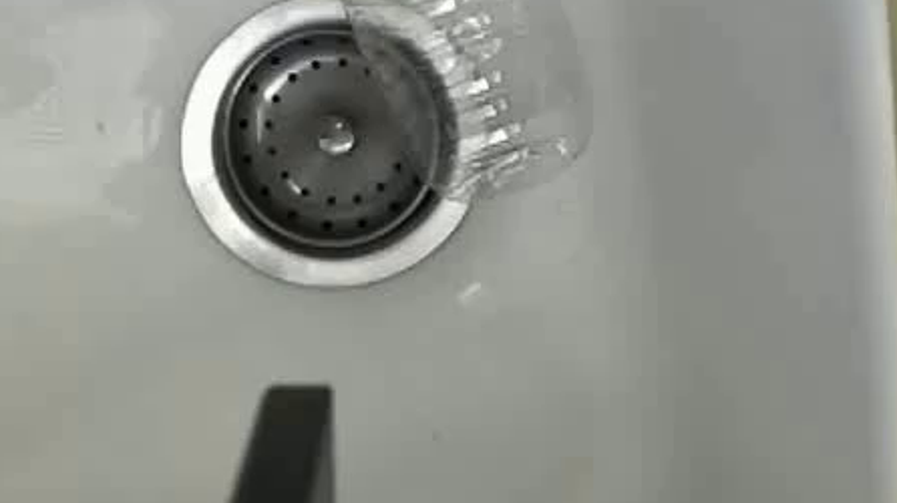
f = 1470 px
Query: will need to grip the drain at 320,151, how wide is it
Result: about 87 mm
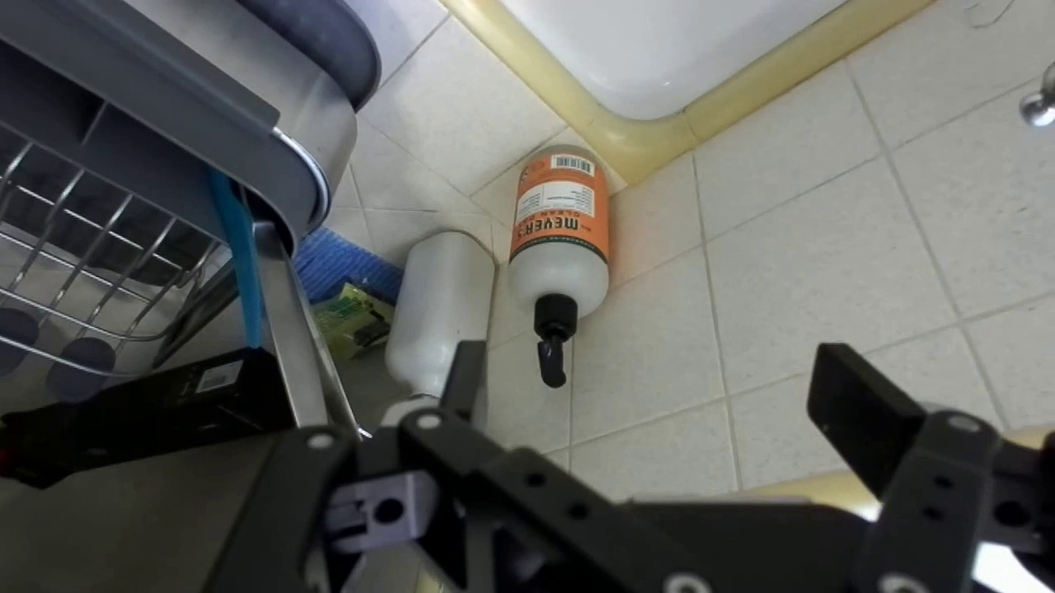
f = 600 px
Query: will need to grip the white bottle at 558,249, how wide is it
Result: about 63 mm
